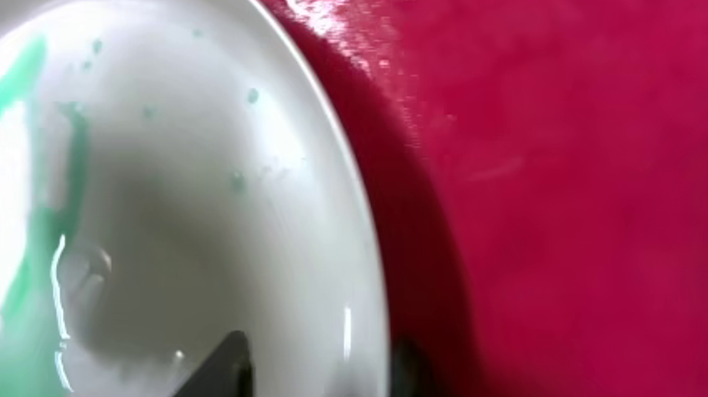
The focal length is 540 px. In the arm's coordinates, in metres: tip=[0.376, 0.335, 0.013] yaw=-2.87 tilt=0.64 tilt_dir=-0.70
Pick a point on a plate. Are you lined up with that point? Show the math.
Plate: pixel (142, 218)
Spot straight below the gripper: (341, 342)
Error right in the picture ≈ -0.052 m
Error up in the picture ≈ 0.023 m
Picture right, in the arm's axes = (cos(yaw), sin(yaw)) = (cos(-2.87), sin(-2.87)) = (-0.963, -0.268)
Picture up, in the arm's axes = (-sin(yaw), cos(yaw)) = (0.268, -0.963)
Move = error right * picture right + error up * picture up = -0.052 * (-0.963, -0.268) + 0.023 * (0.268, -0.963) = (0.056, -0.008) m
Goal = tip + move = (0.376, 0.335) + (0.056, -0.008) = (0.432, 0.327) m
Distance to move = sqrt(0.056^2 + (-0.008)^2) = 0.057 m
Lined up (within 0.02 m)? 0.057 >= 0.02, so no
